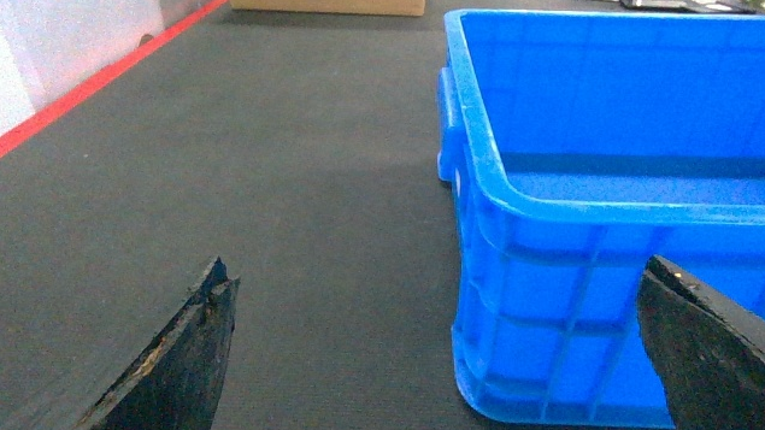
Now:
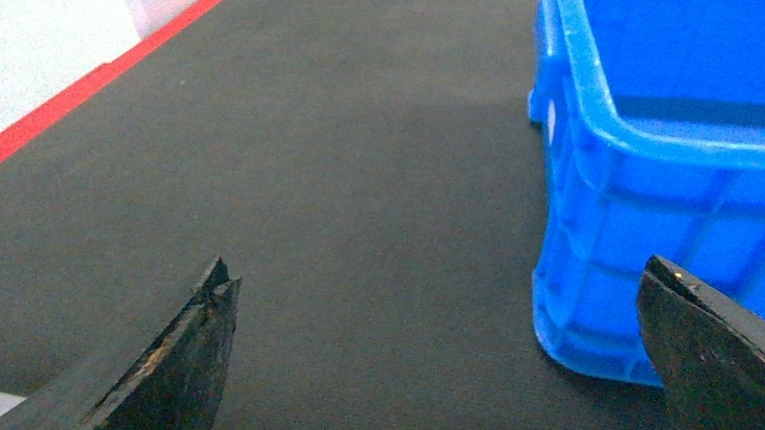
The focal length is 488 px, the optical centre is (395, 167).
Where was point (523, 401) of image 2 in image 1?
out of view
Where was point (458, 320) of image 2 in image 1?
[384, 383]
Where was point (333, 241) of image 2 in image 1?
[254, 313]
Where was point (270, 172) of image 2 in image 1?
[185, 247]
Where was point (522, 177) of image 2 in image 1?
[436, 235]
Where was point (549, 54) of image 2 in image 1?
[451, 125]
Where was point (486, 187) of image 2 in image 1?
[403, 247]
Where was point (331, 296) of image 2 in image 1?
[255, 372]
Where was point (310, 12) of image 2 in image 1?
[222, 80]
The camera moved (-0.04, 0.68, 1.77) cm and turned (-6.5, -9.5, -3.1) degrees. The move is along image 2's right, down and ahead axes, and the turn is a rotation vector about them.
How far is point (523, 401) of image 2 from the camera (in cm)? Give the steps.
Match in image 1: out of view, so can't triangulate
Depth ≈ 27.7 cm
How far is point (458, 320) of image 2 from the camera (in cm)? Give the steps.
Match in image 1: (384, 383)
Lens distortion: small
Corrected for the turn = (384, 383) rotated by (6.5, 9.5, 3.1) degrees = (454, 322)
Parallax in x = 454 - 458 = -4 px, too small to triangulate
Depth ≈ 31.8 cm
